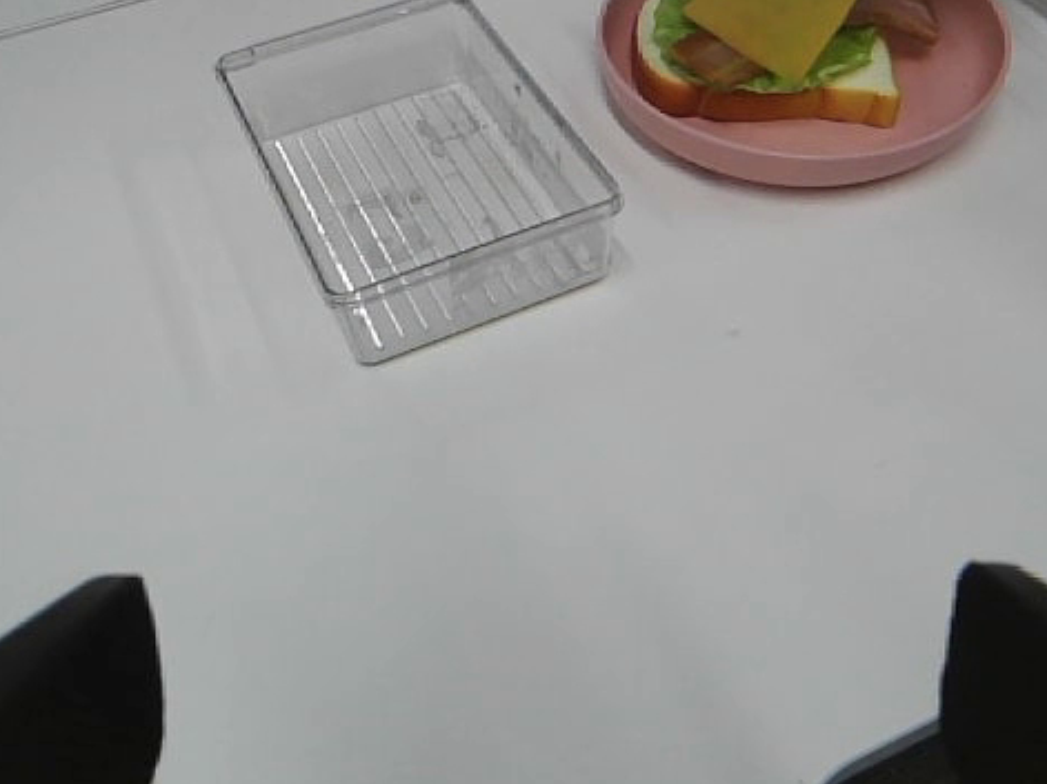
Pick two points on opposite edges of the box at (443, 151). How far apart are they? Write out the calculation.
True size ≈ 13.7 cm
Opposite edges: (292, 223), (549, 102)
Size in the image = √((549 − 292)² + (223 − 102)²) = 284 px
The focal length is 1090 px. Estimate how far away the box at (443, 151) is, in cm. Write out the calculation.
Distance = focal length × true size / size in the image = 1090 × 13.7 / 284 = 52.6 cm
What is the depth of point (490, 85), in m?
0.570
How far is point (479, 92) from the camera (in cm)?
58.7
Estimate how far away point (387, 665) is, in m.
0.382
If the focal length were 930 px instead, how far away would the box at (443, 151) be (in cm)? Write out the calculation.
Distance = focal length × true size / size in the image = 930 × 13.7 / 284 = 44.9 cm
